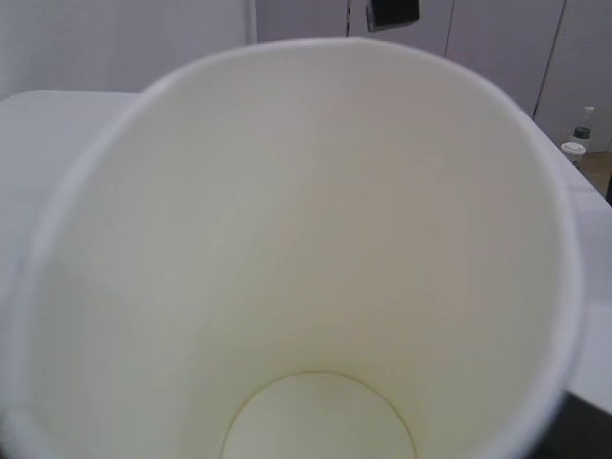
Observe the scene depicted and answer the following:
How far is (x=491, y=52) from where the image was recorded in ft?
5.507

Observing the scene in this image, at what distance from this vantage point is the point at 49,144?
1.459 ft

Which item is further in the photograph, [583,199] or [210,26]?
[210,26]

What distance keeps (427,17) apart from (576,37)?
498 mm

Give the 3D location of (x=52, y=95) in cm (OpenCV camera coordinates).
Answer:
(-30.1, -14.1, 56.3)

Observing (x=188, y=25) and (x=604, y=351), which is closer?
(x=604, y=351)

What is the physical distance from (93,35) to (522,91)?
5.035 feet

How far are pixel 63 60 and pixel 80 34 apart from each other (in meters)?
0.048

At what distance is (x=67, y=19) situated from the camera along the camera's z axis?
0.651 meters

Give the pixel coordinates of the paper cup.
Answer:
(306,240)

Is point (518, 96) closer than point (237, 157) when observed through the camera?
No

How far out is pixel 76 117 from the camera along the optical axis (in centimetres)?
50.5

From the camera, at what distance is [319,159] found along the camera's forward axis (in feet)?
0.341

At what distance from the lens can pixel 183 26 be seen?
2.904ft

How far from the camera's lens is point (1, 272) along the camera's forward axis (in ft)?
0.937

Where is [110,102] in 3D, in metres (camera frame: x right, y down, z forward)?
(-0.225, -0.128, 0.546)

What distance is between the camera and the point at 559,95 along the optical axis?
1.726 meters

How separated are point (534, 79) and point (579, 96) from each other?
0.175m
